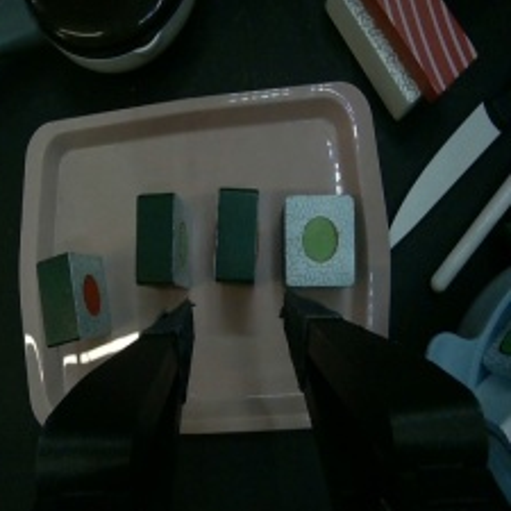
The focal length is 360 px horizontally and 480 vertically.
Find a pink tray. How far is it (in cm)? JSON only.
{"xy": [200, 141], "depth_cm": 21.6}
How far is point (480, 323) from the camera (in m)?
0.153
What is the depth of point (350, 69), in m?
0.208
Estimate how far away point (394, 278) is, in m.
0.197
